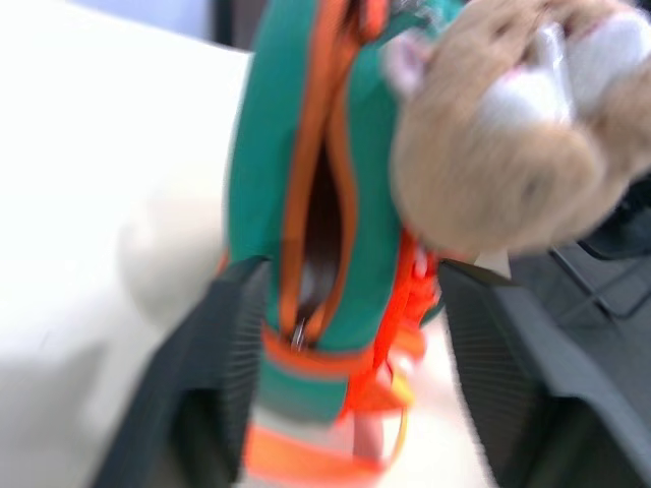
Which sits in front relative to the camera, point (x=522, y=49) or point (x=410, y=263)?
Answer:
Point (x=522, y=49)
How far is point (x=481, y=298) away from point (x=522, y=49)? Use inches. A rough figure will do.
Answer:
About 3 inches
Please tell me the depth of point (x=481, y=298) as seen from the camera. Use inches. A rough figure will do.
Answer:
About 3 inches
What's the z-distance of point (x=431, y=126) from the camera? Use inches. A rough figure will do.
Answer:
About 4 inches
